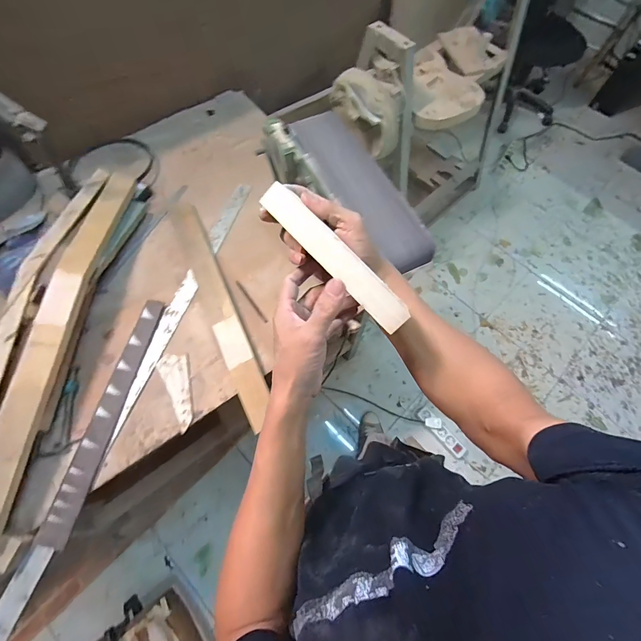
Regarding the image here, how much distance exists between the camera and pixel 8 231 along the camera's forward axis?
874mm

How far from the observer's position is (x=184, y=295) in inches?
32.73

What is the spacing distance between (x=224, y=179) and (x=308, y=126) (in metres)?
0.401

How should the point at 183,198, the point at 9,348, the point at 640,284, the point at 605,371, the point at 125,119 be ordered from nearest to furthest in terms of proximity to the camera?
the point at 9,348
the point at 183,198
the point at 125,119
the point at 605,371
the point at 640,284

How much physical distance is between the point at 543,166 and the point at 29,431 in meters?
2.405

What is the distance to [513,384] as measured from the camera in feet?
1.255

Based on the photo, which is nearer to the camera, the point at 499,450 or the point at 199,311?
the point at 499,450

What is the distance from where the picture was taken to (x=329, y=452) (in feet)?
4.477

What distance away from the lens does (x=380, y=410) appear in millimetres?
1404

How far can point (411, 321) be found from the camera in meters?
0.397

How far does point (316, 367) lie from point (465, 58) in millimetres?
1548

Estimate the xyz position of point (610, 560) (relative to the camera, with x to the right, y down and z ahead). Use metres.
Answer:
(0.150, 0.124, 0.176)

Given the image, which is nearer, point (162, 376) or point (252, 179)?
point (162, 376)

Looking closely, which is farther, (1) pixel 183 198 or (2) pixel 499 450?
(1) pixel 183 198

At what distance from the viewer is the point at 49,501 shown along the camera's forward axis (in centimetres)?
64.1

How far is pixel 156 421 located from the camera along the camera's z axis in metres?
0.721

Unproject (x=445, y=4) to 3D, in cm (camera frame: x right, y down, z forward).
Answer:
(60.2, -151.7, 163.0)

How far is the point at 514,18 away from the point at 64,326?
1746mm

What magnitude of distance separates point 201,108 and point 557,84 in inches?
76.68

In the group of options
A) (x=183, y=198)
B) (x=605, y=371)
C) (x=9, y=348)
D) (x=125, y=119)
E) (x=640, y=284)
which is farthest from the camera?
(x=640, y=284)

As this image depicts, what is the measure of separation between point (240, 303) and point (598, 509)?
28.92 inches

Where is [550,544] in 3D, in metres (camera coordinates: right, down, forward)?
(0.132, 0.129, 0.195)

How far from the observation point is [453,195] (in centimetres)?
177.9
